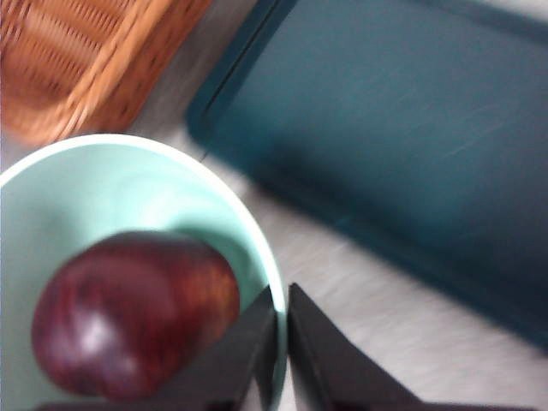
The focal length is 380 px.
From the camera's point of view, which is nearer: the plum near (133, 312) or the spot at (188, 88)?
The plum near (133, 312) is closest.
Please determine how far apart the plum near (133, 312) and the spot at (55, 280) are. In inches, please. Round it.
Around 1in, point to point.
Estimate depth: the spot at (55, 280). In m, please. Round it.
0.12m from the camera.
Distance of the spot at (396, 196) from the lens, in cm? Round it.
Roughly 21cm from the viewpoint.
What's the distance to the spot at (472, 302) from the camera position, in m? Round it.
I'd say 0.19m.
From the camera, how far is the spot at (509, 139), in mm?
Approximately 208mm.
